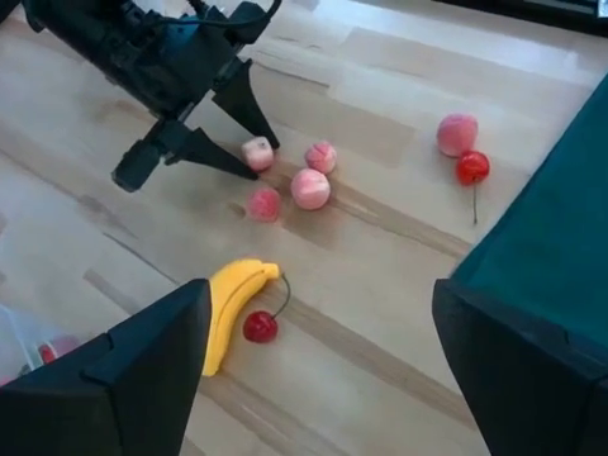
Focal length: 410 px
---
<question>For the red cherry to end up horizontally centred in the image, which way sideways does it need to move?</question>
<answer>Left</answer>
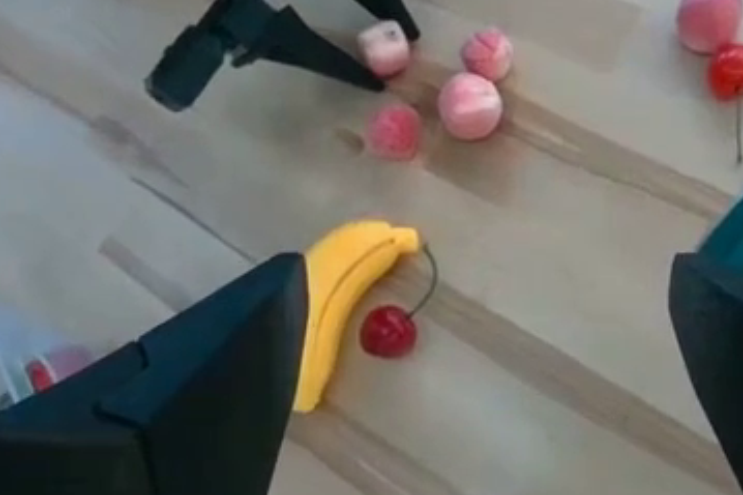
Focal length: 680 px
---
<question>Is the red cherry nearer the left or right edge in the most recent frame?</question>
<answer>Right</answer>
